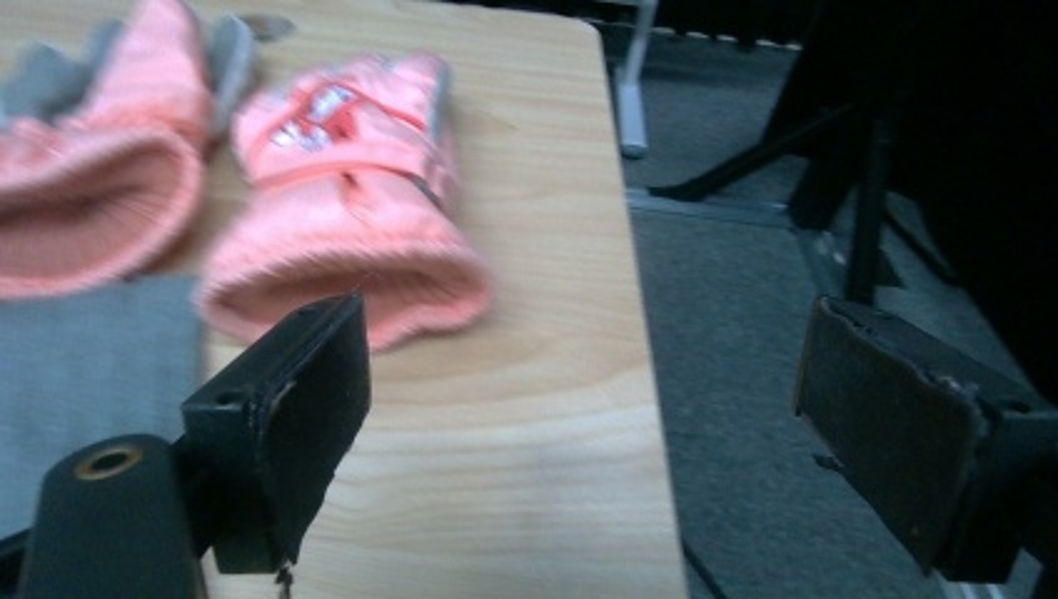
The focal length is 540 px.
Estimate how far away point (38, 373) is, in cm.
17.4
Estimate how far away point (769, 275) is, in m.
1.149
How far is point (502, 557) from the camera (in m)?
0.161
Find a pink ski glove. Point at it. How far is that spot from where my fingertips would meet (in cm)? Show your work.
Where the fingertips would meet: pixel (571, 330), depth ~ 11.2 cm
Pink ski glove: pixel (343, 228), depth ~ 16.9 cm
Forward = object depth - fingertip depth = 16.9 - 11.2 = 5.7 cm
Right of the fingertips ~ -6.7 cm
Down from the fingertips ~ -2.9 cm
Total distance = sqrt(forward**2 + right**2 + down**2) = sqrt(5.7**2 + (-6.7)**2 + (-2.9)**2) = 9.3 cm
